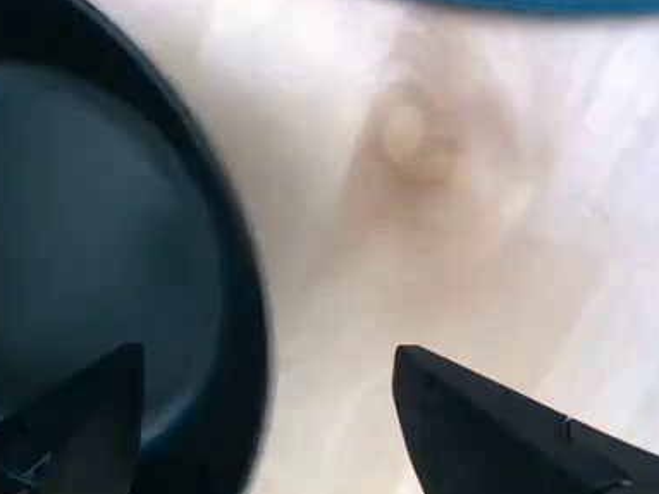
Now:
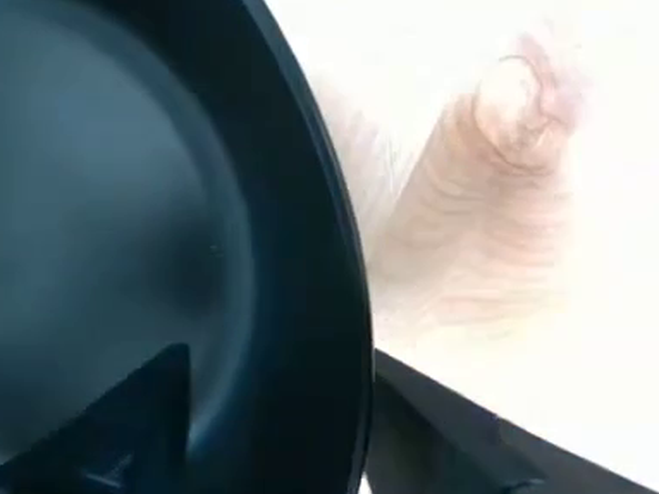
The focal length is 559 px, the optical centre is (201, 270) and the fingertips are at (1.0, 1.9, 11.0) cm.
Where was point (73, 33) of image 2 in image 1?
[60, 94]
